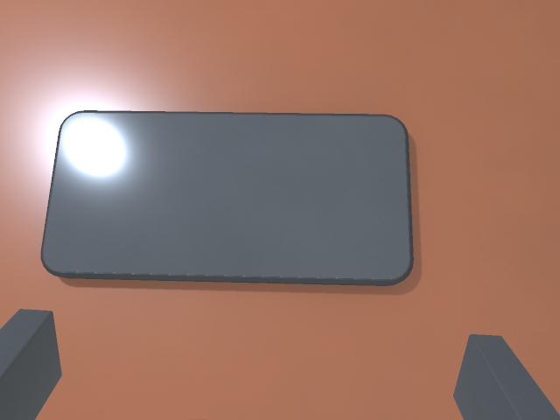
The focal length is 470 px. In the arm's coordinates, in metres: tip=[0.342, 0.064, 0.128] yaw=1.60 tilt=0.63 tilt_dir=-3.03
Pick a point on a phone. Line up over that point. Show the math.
Phone: at (230, 198)
Spot straight below the gripper: (270, 347)
Error right in the image ≈ -0.017 m
Error up in the image ≈ 0.055 m
Image right, in the arm's axes = (cos(yaw), sin(yaw)) = (cos(1.60), sin(1.60)) = (-0.029, 1.000)
Image up, in the arm's axes = (-sin(yaw), cos(yaw)) = (-1.000, -0.029)
Move = error right * image right + error up * image up = -0.017 * (-0.029, 1.000) + 0.055 * (-1.000, -0.029) = (-0.055, -0.019) m
New position = tip + move = (0.342, 0.064) + (-0.055, -0.019) = (0.287, 0.045) m
Distance to move = sqrt((-0.055)^2 + (-0.019)^2) = 0.058 m
Lined up to begin with (within 0.02 m)? 0.058 >= 0.02, so no
